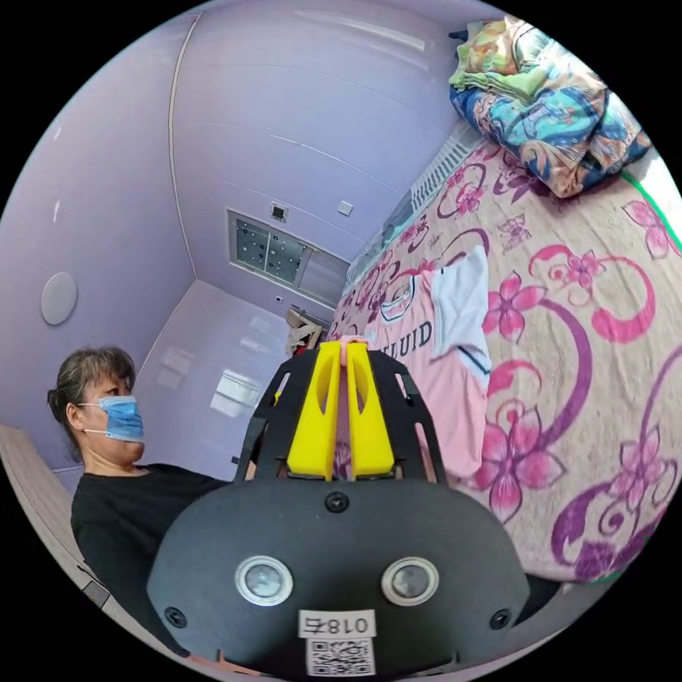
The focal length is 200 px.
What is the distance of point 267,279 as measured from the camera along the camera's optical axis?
276.9 centimetres

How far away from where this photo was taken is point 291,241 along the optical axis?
82.36 inches

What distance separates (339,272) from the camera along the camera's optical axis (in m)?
2.345

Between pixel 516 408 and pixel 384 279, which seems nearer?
pixel 516 408

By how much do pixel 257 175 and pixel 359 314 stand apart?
5.360 ft

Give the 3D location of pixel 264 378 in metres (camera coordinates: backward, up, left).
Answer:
(-3.311, -0.627, 1.302)

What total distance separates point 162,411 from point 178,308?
1807 millimetres

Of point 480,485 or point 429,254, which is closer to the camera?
point 480,485

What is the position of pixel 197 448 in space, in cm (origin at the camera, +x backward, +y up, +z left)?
(-252.8, -170.7, 229.9)

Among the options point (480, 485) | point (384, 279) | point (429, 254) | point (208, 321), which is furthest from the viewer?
point (208, 321)

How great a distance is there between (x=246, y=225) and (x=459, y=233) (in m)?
2.309

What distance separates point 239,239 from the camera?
223.3 cm

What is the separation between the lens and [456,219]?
1.732 feet

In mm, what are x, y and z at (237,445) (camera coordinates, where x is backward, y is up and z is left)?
(-2808, -1668, 1671)

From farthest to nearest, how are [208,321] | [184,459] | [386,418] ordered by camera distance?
[208,321] → [184,459] → [386,418]

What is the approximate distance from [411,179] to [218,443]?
4049mm

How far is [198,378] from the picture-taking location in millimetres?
2869

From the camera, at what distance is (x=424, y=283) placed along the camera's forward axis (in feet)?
1.872

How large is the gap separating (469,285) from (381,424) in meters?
0.432

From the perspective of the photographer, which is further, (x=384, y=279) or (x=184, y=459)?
(x=184, y=459)

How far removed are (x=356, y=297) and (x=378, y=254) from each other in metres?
0.345

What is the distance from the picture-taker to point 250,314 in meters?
3.486

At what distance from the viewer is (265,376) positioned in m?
3.331
